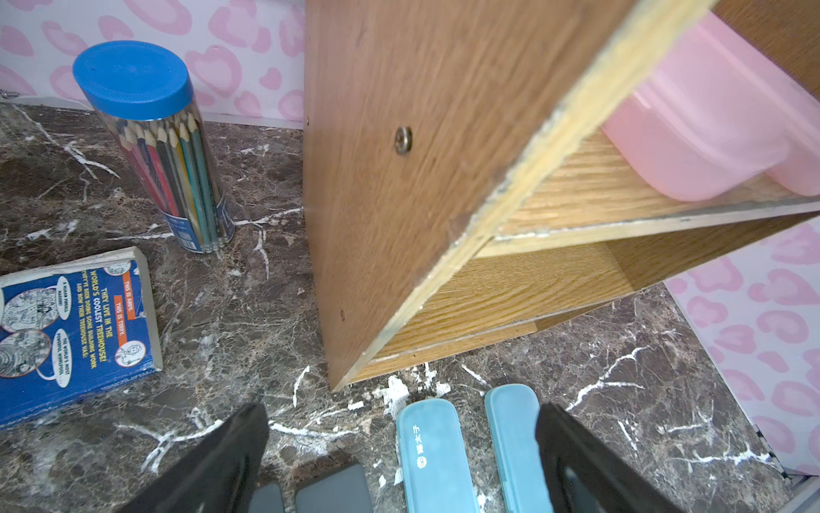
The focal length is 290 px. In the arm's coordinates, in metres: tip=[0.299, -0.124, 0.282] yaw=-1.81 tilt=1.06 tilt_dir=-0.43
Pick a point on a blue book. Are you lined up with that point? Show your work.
Blue book: pixel (78, 319)
Where the gripper would land if lowered straight down: (319, 439)
Gap right in the image ≈ -0.243 m
Gap up in the image ≈ 0.091 m
Image right, in the arm's axes = (cos(yaw), sin(yaw)) = (cos(-1.81), sin(-1.81)) = (-0.237, -0.972)
Image up, in the arm's axes = (-sin(yaw), cos(yaw)) = (0.972, -0.237)
Move = gap right × image right + gap up × image up = -0.243 × (-0.237, -0.972) + 0.091 × (0.972, -0.237) = (0.146, 0.215) m
Goal = tip + move = (0.299, -0.124) + (0.146, 0.215) = (0.445, 0.091) m
Distance to move = √(0.146² + 0.215²) = 0.260 m
Lined up (within 0.02 m)? 0.260 ≥ 0.02, so no
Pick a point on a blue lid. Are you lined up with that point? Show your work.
Blue lid: pixel (132, 79)
Where the gripper would land if lowered straight down: (319, 439)
Gap right in the image ≈ -0.183 m
Gap up in the image ≈ 0.205 m
Image right, in the arm's axes = (cos(yaw), sin(yaw)) = (cos(-1.81), sin(-1.81)) = (-0.237, -0.972)
Image up, in the arm's axes = (-sin(yaw), cos(yaw)) = (0.972, -0.237)
Move = gap right × image right + gap up × image up = -0.183 × (-0.237, -0.972) + 0.205 × (0.972, -0.237) = (0.243, 0.129) m
Goal = tip + move = (0.299, -0.124) + (0.243, 0.129) = (0.542, 0.005) m
Distance to move = √(0.243² + 0.129²) = 0.275 m
Lined up (within 0.02 m)? 0.275 ≥ 0.02, so no
